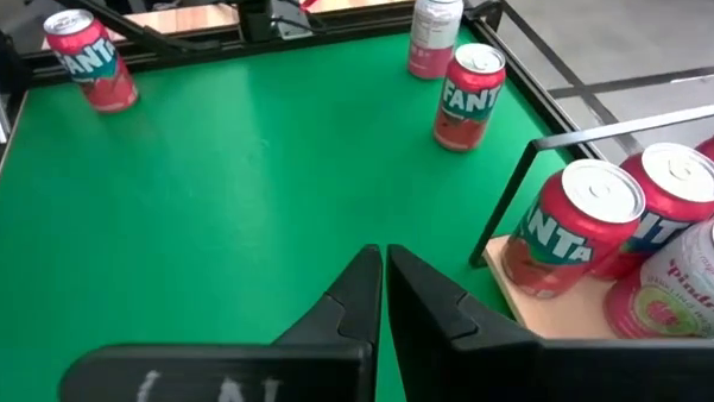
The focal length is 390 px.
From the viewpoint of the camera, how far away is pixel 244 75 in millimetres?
596

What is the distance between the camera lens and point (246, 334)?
0.366 metres

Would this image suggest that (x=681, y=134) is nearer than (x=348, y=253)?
Yes

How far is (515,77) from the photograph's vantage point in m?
0.586

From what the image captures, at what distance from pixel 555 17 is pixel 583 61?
424 mm

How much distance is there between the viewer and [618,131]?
0.927 feet

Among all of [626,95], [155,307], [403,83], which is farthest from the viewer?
[626,95]

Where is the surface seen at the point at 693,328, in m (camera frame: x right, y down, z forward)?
(0.230, 0.087, 0.264)

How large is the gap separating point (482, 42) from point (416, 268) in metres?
0.659

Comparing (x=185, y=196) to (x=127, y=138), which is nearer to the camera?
(x=185, y=196)

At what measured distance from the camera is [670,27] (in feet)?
7.000

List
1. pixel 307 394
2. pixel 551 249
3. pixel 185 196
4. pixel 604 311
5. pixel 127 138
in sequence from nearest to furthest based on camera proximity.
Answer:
pixel 307 394
pixel 551 249
pixel 604 311
pixel 185 196
pixel 127 138

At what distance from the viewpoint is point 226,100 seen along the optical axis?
561mm

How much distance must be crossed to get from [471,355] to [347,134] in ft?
1.594

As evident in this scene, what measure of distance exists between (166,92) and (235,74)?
10.5 cm

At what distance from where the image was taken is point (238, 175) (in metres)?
0.480

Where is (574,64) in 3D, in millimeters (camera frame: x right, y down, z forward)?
(1095, -685, 1938)

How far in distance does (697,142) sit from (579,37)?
2180 millimetres

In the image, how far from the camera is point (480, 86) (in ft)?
1.371

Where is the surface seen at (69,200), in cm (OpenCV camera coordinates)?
(-34.4, -0.1, 45.4)

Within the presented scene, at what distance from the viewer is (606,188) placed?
26.2 centimetres

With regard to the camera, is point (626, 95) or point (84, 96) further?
point (626, 95)

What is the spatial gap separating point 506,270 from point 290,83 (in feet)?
1.351
